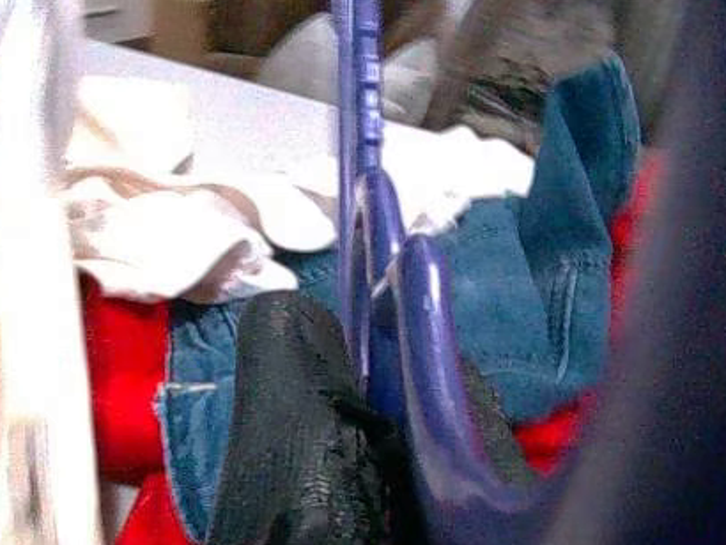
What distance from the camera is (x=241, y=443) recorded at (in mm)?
67

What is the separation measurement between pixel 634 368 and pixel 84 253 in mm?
272

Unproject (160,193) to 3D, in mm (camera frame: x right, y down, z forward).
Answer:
(-92, -35, 321)

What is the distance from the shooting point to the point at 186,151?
582mm

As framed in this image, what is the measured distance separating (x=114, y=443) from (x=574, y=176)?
0.216 m

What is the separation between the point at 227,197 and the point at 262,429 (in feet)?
0.900

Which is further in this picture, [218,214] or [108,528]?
[218,214]

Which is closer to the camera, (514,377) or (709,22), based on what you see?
(709,22)

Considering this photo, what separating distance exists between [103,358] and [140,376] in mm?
19

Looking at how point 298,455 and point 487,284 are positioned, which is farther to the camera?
point 487,284

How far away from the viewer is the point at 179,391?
0.215 meters

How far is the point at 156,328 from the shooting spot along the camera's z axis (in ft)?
0.946

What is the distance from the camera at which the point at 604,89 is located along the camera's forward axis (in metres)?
0.326

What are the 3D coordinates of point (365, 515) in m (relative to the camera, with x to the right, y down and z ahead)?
(0.000, 0.021, 0.060)

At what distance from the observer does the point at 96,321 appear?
0.938 feet

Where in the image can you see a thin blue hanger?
(358,153)

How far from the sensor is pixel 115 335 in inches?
11.08

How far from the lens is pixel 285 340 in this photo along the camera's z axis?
0.078m
